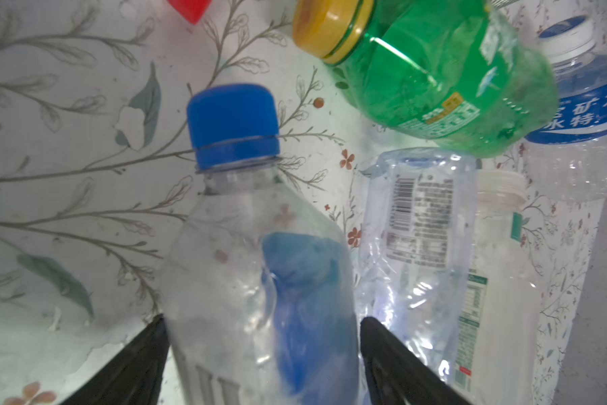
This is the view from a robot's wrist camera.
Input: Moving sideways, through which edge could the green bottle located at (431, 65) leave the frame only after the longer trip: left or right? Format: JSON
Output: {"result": "left"}
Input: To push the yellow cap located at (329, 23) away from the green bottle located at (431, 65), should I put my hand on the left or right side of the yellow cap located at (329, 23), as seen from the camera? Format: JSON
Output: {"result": "right"}
